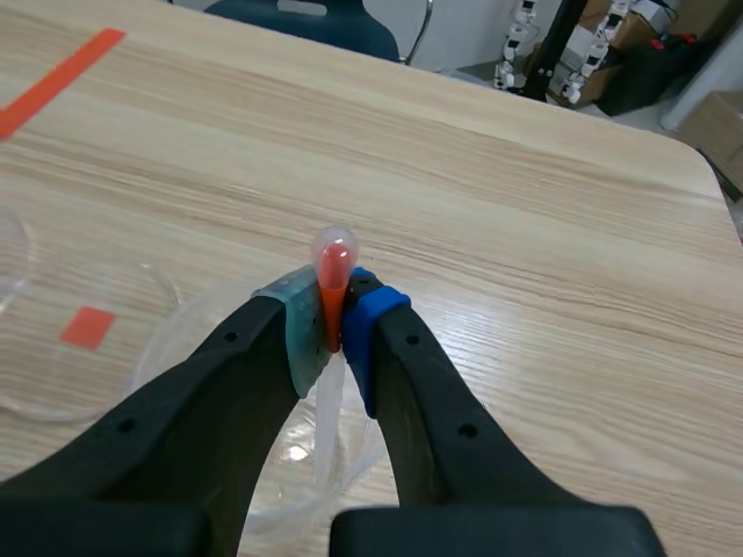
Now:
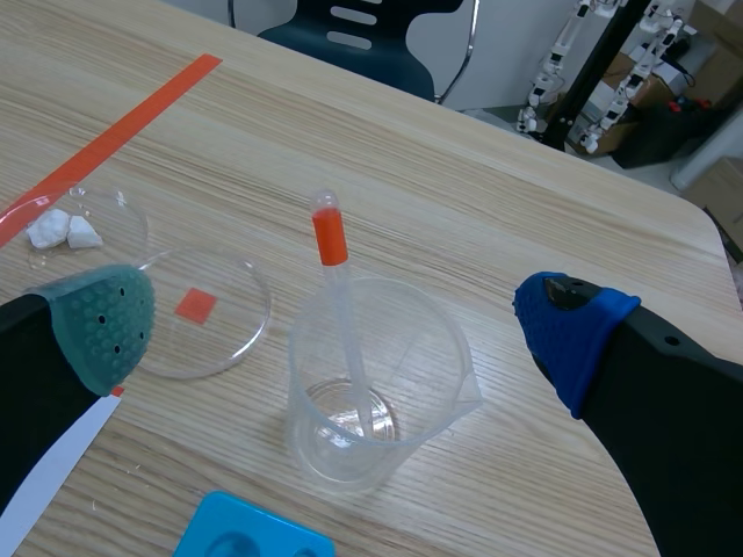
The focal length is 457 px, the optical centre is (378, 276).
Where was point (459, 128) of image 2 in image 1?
[408, 83]
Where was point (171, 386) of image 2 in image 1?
[54, 433]
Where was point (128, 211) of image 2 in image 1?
[4, 222]
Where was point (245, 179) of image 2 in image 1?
[153, 168]
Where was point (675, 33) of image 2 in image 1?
out of view
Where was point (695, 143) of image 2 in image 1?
[683, 81]
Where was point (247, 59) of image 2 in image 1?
[158, 30]
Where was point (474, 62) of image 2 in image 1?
[437, 16]
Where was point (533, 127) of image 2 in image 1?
[511, 82]
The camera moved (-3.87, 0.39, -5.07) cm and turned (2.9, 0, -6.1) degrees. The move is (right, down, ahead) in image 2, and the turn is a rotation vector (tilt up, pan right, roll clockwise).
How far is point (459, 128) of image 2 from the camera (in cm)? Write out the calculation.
Same point in image 1: (408, 83)
Lens distortion: small
Without the rotation = (408, 83) rotated by (-2.9, 0, 6.1) degrees = (426, 114)
Shift in x = 426 - 459 = -33 px
Pixels from centre = 426 - 378 = 48 px
Depth = (focal length × move right - pixels from centre × move ahead) / shift = (457 × (-3.87) - 48 × (-5.07)) / (-33) = (-1768.59 - (-243.36)) / (-33) = -1525.23 / (-33) = 46.2 cm
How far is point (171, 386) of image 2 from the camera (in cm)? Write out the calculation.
Same point in image 1: (54, 433)
Lens distortion: small
Without the rotation = (54, 433) rotated by (-2.9, 0, 6.1) degrees = (32, 423)
Shift in x = 32 - 171 = -139 px
Pixels from centre = 32 - 378 = -346 px
Depth = (focal length × move right - pixels from centre × move ahead) / shift = (457 × (-3.87) - (-346) × (-5.07)) / (-139) = (-1768.59 - 1754.22) / (-139) = -3522.81 / (-139) = 25.3 cm
